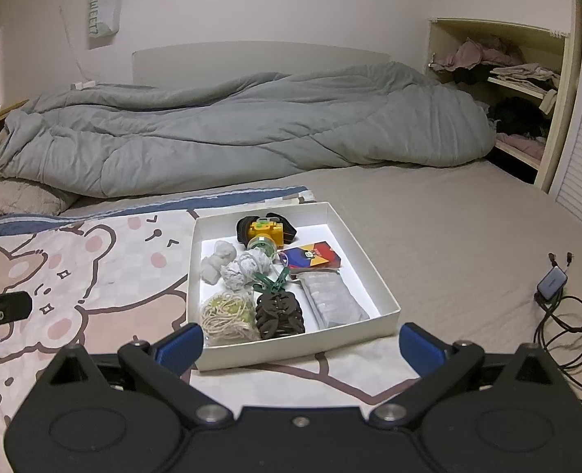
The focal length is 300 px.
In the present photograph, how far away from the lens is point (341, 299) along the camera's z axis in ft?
1.383

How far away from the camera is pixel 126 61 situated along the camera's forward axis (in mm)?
990

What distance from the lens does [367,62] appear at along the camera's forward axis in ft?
4.057

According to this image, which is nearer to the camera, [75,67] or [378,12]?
[75,67]

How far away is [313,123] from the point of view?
85.4 centimetres

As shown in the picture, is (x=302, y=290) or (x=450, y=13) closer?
(x=302, y=290)

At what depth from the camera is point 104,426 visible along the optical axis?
0.043 meters

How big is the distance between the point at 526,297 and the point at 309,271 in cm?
42.8

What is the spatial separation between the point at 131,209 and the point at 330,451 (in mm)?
748

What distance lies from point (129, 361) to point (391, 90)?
50.79 inches

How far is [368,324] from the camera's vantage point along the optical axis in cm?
35.5

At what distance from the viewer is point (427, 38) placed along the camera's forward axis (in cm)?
121.2

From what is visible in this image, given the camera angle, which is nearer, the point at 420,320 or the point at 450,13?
the point at 420,320

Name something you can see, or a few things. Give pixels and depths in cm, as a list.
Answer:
- green clip (275, 281): 48.5 cm
- colourful card pack (314, 256): 50.7 cm
- white shallow box (379, 288): 41.9 cm
- grey pouch (331, 299): 41.8 cm

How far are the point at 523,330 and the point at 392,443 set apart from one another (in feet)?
1.709

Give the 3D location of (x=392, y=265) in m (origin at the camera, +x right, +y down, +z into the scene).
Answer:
(0.185, 0.052, 0.537)

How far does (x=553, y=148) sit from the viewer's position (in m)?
0.721

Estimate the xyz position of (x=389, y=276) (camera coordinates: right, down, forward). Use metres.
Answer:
(0.171, 0.069, 0.511)
